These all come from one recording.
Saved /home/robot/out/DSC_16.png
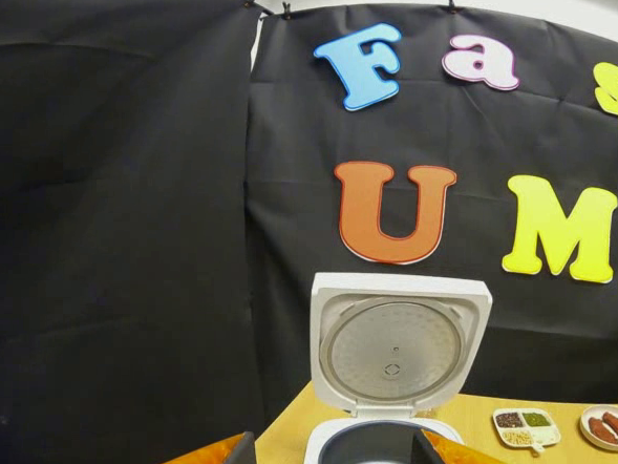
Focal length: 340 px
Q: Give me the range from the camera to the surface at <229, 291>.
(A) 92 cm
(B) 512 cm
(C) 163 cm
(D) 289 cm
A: (A)
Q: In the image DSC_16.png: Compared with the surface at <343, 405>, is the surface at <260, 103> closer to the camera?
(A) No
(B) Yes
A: (A)
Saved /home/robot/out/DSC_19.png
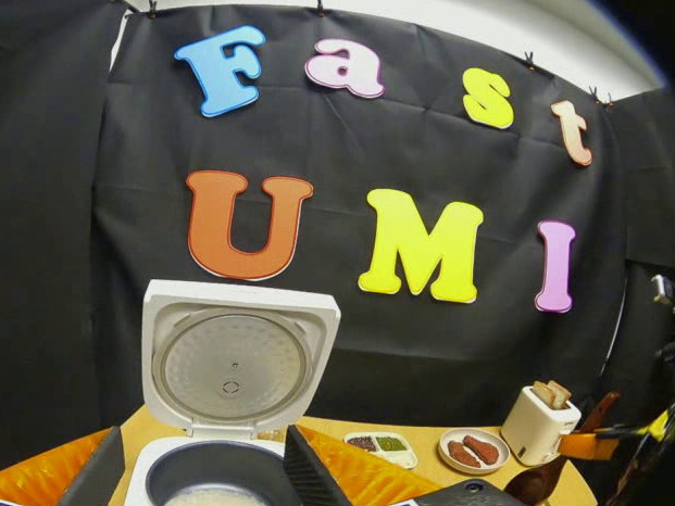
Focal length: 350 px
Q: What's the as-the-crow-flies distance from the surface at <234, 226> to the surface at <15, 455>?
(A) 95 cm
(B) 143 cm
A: (A)
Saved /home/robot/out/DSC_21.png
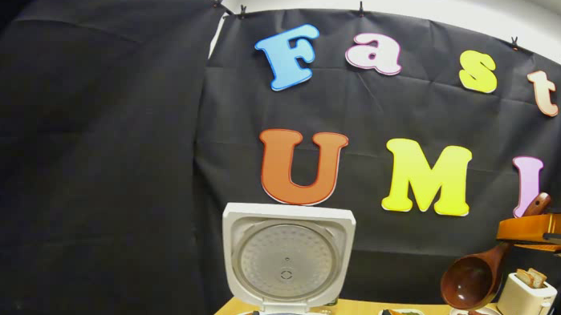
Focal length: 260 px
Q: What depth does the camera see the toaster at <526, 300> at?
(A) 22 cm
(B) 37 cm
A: (B)
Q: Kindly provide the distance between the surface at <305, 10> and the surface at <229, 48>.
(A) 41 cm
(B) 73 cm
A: (A)
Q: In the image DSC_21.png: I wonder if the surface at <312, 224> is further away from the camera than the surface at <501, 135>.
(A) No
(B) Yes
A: (A)
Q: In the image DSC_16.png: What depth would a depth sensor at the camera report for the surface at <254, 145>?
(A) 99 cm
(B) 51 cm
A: (A)
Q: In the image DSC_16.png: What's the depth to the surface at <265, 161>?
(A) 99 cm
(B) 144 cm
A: (A)
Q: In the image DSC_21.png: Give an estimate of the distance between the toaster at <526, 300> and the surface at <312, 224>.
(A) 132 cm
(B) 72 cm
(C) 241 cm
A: (B)
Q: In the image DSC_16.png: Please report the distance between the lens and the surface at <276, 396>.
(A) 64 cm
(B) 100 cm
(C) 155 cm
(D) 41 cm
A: (B)
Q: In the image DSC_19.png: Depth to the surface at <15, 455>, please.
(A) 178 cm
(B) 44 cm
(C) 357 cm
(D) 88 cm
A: (B)
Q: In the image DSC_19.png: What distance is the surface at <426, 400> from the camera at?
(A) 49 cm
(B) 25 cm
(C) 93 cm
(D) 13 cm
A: (C)
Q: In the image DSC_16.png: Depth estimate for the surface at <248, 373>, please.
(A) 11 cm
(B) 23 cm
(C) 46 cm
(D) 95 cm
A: (D)
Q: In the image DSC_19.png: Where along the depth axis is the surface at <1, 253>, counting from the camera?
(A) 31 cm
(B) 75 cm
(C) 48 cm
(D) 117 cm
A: (C)
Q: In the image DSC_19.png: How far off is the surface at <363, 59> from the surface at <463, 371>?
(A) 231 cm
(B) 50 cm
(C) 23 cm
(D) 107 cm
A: (D)
